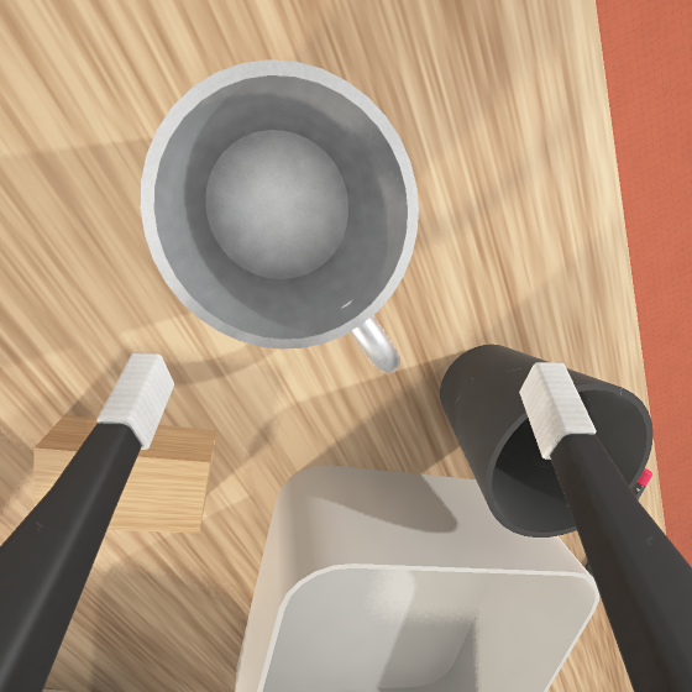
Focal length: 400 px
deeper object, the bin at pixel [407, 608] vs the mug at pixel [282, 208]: The bin.
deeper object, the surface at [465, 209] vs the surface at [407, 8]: The surface at [465, 209].
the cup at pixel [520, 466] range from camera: 8.6 inches.
